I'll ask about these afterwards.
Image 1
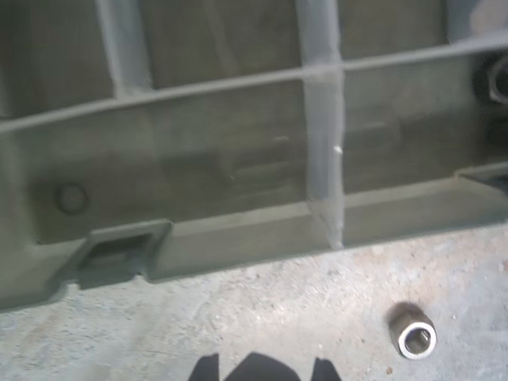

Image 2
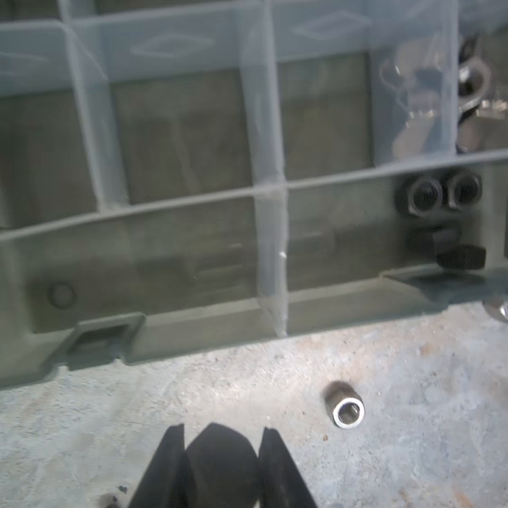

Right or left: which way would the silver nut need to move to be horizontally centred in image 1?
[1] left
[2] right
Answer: 1
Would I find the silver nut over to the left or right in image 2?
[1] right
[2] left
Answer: 1
